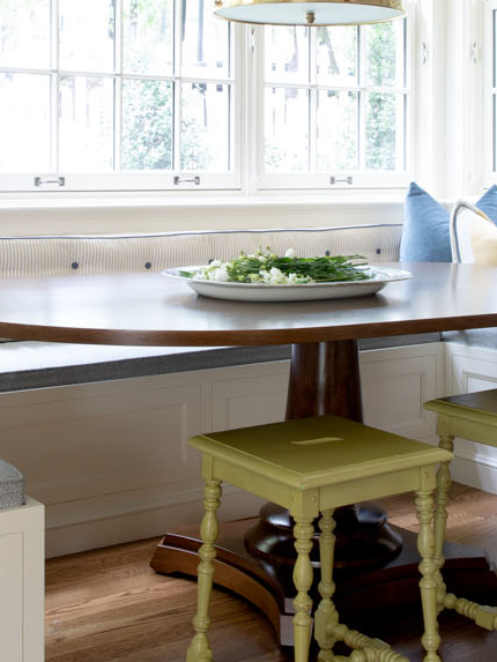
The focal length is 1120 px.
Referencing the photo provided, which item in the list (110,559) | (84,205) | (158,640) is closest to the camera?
(158,640)

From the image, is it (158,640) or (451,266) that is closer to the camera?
(158,640)

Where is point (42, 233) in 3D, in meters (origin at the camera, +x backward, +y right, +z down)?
(-3.67, -0.67, -0.32)

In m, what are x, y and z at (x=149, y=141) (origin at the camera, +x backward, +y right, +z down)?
(-3.98, -0.36, -0.68)

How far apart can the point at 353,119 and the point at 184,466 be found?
1.80 meters

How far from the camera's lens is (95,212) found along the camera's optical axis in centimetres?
376

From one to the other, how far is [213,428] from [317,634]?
1040 mm

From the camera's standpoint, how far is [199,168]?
412 cm

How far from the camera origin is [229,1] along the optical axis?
2675 millimetres

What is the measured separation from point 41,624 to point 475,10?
3277 mm

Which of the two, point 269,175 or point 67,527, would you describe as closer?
point 67,527

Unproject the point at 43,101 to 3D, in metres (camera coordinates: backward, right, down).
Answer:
(-3.73, -0.70, -0.78)

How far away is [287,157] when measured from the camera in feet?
14.3

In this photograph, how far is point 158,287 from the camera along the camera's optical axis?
2.75 meters

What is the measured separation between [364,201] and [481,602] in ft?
6.63

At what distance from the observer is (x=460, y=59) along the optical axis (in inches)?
179

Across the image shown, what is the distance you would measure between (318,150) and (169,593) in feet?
6.86

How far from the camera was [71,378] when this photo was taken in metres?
3.10

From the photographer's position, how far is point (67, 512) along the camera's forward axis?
3175mm

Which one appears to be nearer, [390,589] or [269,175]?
[390,589]

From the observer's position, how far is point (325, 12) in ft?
9.13

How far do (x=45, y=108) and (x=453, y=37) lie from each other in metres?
1.83

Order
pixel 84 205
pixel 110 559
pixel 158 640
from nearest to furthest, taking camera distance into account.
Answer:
pixel 158 640 < pixel 110 559 < pixel 84 205
